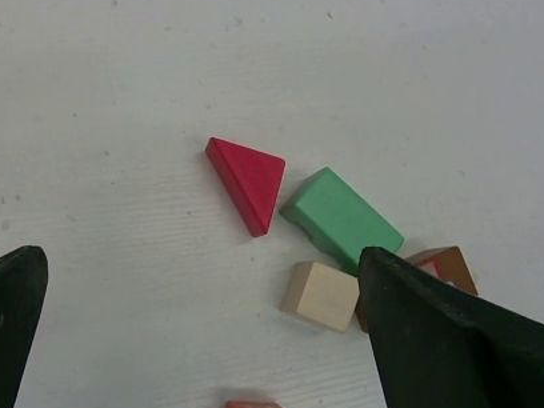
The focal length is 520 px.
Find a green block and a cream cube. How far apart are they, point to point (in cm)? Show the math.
Green block: pixel (340, 215), depth ≈ 28.0 cm
Cream cube: pixel (320, 295), depth ≈ 27.0 cm
Gap in the image plane ≈ 4.3 cm
Depth gap = 28.0 − 27.0 = 1.0 cm
Total distance = √(gap in the image plane² + depth gap²) = √(4.3² + 1.0²) = 4.4 cm
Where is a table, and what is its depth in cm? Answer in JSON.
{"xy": [59, 74], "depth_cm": 29.5}
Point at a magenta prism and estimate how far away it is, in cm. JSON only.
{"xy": [244, 184], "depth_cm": 27.3}
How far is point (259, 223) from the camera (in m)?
0.273
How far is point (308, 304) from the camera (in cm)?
26.9
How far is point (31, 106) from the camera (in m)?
0.289
